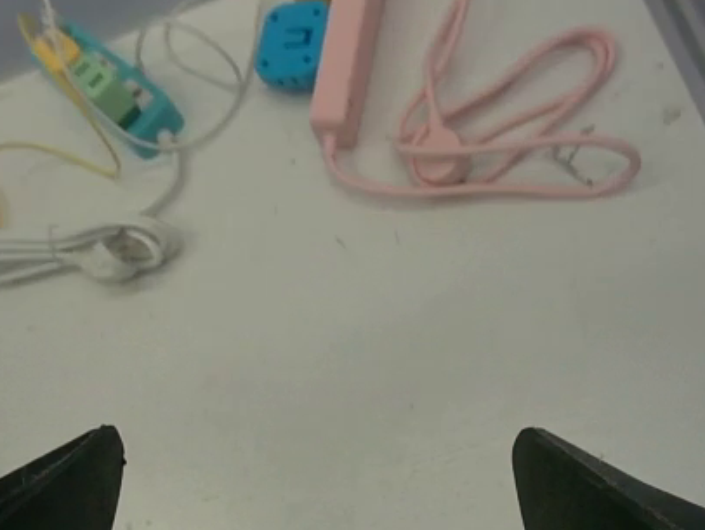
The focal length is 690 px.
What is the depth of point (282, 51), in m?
0.514
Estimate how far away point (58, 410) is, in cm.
51.7
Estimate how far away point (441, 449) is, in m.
0.444
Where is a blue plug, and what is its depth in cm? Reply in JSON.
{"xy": [292, 39], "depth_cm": 51.2}
